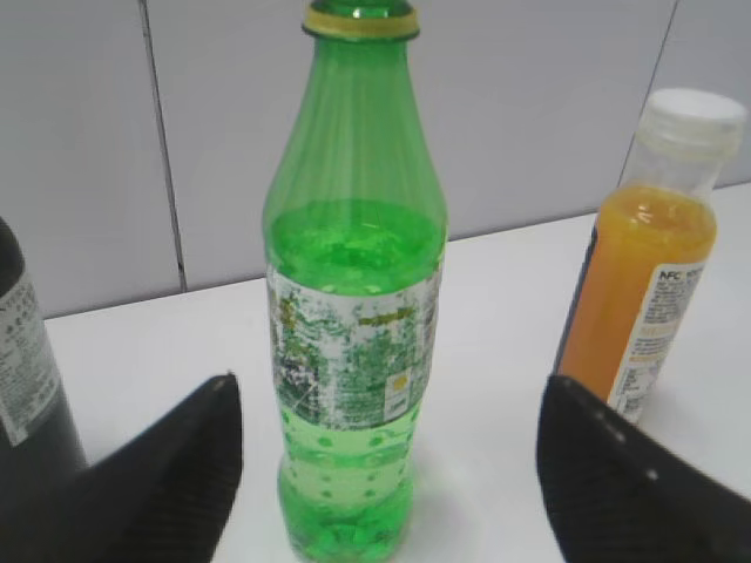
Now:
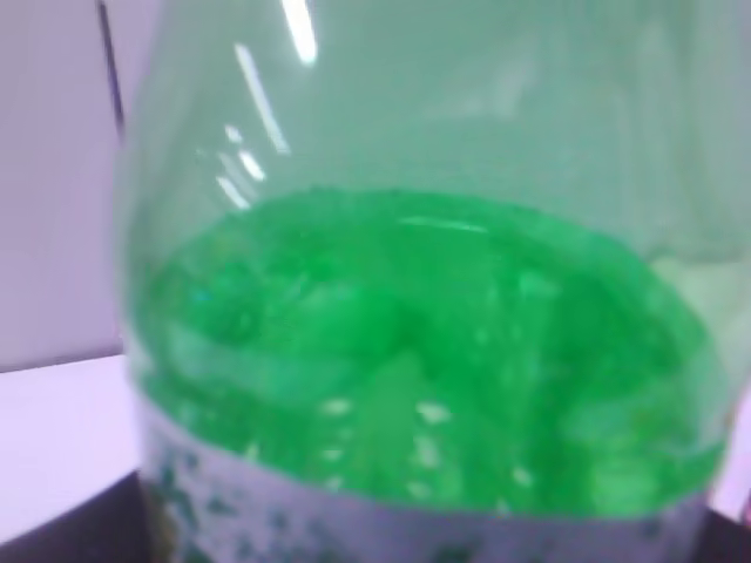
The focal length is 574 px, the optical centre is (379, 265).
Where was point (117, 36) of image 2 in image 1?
[167, 84]
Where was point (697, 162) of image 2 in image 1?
[580, 138]
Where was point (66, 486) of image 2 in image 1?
[166, 356]
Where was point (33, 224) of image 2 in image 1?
[118, 206]
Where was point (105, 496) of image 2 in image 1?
on the gripper
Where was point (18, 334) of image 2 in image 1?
[110, 278]
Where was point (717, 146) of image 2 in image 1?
[594, 125]
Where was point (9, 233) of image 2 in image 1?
[104, 213]
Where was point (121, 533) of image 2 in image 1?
on the gripper
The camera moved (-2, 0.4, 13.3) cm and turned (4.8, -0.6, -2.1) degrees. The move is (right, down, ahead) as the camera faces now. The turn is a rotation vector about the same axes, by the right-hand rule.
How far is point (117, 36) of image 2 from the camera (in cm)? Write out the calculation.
Same point in image 1: (167, 84)
Lens distortion: small
Without the rotation = (167, 84) rotated by (-4.8, 0.6, 2.1) degrees = (184, 129)
Disparity in y = 129 − 36 = 93 px
Pixels from centre = 129 − 265 = -136 px
Depth = (focal length × move down − pixels from centre × move ahead) / disparity = (574 × 0.4 − (-136) × 13.3) / 93 = (229.6 − (-1808.8)) / 93 = 2038.4 / 93 = 21.9 cm
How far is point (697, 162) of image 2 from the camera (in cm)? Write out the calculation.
Same point in image 1: (580, 138)
Lens distortion: small
Without the rotation = (580, 138) rotated by (-4.8, 0.6, 2.1) degrees = (587, 195)
Disparity in x = 587 − 697 = -110 px
Pixels from centre = 587 − 379 = 208 px
Depth = (focal length × move right − pixels from centre × move ahead) / disparity = (574 × (-2) − 208 × 13.3) / (-110) = (-1148 − 2766.4) / (-110) = -3914.4 / (-110) = 35.6 cm
